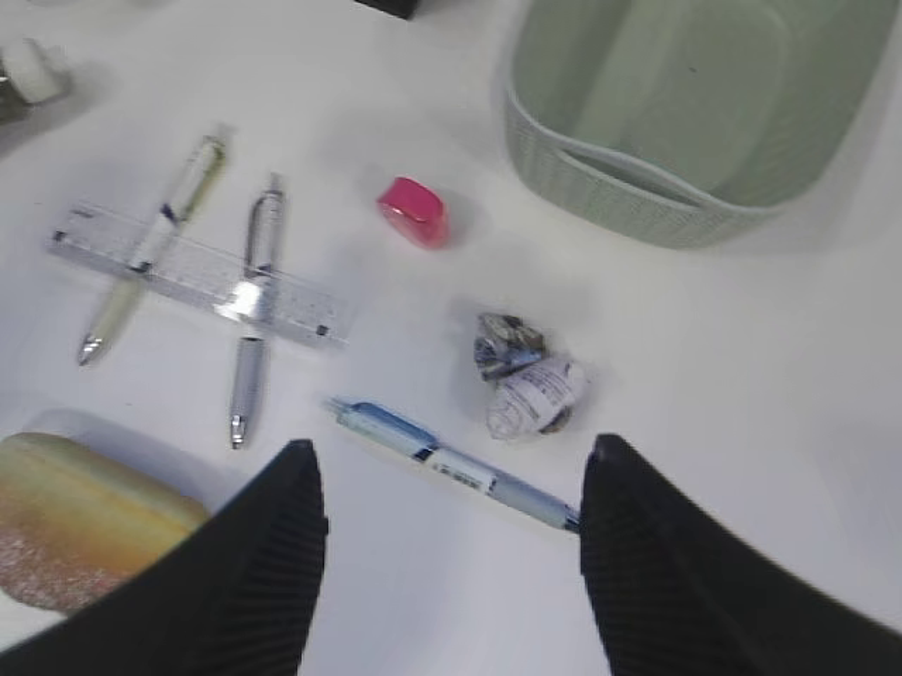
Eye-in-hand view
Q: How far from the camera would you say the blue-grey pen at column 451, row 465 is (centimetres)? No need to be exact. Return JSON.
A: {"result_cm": 34}
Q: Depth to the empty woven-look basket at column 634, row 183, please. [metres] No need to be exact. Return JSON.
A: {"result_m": 0.31}
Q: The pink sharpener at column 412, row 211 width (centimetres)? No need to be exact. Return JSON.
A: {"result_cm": 4}
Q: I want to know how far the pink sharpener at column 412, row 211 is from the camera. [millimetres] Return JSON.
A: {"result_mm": 347}
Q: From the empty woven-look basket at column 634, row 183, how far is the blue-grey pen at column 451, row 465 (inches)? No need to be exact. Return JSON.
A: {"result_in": 6}
